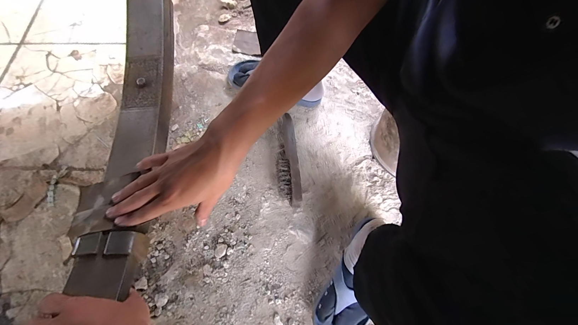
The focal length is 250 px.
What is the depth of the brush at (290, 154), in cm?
59.1
